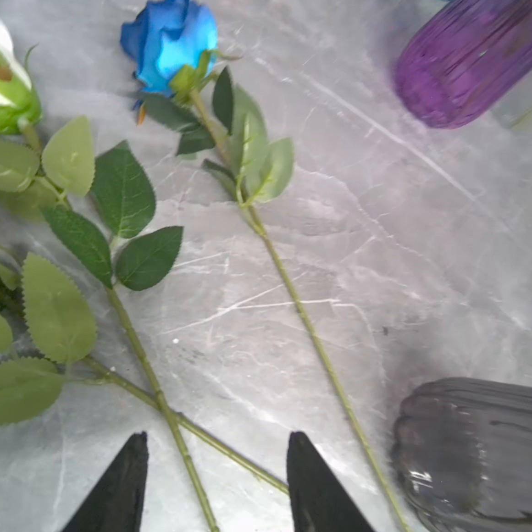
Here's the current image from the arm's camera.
If y increases upward from the bottom of the image, is the y of the thickest green stem at pixel 212,125 minus the y of the blue rose at pixel 172,32 negative or positive?
1) negative 2) positive
-> 1
For a person standing where the camera is and facing the same way, which hand, right or left, is farther from the thin green stem at pixel 166,410?
1) left 2) right
-> 2
If you guide a person facing the camera toward the blue rose at pixel 172,32 by clock directions, with 12 straight ahead, is it closer to 3 o'clock or 9 o'clock?
1) 9 o'clock 2) 3 o'clock
-> 2
Would pulling the blue rose at pixel 172,32 to the right bring it closer to the centre of the photo?
1) yes 2) no
-> 1
If you push the thin green stem at pixel 166,410 toward the centre of the photo, on which side of it are you, right or left?
1) right 2) left
-> 2
